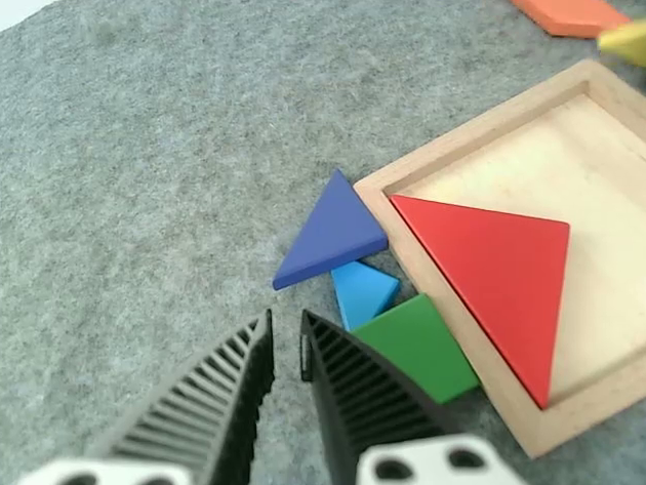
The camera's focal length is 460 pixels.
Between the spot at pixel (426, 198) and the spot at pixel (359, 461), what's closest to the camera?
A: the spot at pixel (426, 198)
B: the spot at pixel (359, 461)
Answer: B: the spot at pixel (359, 461)
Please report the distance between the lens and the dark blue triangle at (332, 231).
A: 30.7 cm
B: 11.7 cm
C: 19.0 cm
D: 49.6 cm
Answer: C: 19.0 cm
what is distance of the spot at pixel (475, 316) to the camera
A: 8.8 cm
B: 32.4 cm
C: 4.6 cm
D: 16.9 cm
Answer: D: 16.9 cm
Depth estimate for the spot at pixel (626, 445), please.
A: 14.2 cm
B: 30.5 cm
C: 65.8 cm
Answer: A: 14.2 cm
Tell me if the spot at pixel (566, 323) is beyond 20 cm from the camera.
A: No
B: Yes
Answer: A: No
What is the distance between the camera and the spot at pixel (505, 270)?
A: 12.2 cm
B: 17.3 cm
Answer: B: 17.3 cm
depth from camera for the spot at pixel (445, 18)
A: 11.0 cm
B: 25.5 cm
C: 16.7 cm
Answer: B: 25.5 cm
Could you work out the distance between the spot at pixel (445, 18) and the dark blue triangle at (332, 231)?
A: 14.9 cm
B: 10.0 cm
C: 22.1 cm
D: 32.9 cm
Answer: A: 14.9 cm
